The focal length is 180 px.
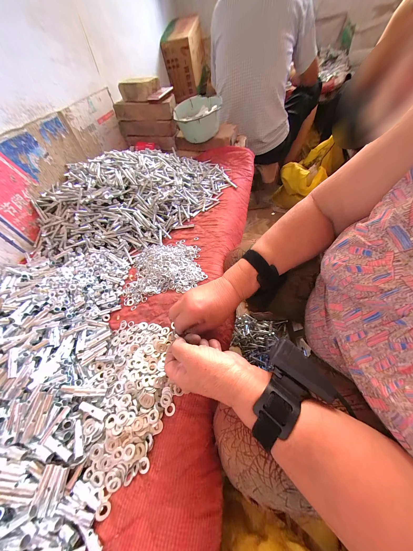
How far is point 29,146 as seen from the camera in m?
0.474

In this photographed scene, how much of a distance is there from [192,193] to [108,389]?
54.6 centimetres

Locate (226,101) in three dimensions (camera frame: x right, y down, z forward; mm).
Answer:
(96, -842, 870)

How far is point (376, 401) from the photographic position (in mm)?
186

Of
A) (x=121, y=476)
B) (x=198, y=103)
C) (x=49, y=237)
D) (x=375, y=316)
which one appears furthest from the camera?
(x=198, y=103)

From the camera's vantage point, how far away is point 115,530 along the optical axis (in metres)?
0.198

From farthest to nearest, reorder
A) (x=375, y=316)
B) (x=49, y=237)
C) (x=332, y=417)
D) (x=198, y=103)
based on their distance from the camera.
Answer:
(x=198, y=103), (x=49, y=237), (x=375, y=316), (x=332, y=417)

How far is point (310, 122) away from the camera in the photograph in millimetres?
1125

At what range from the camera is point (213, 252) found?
0.442 metres

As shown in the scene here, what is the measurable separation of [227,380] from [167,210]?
18.61 inches

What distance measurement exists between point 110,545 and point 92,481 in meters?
0.059

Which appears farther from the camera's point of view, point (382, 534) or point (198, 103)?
point (198, 103)

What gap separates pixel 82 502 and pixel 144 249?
0.436 m

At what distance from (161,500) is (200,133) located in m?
0.949

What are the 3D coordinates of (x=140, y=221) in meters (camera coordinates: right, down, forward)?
(-0.186, -0.152, 0.503)

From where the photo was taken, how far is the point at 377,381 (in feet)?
0.584

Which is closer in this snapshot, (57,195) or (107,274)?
(107,274)

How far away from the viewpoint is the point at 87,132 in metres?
0.633

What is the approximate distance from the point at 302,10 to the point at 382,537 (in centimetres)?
130.5

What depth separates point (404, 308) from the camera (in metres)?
0.165

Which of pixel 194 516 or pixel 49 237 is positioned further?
pixel 49 237

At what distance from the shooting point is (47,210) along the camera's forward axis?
504 millimetres

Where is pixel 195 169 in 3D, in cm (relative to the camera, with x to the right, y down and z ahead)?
(-4.1, -38.7, 65.7)
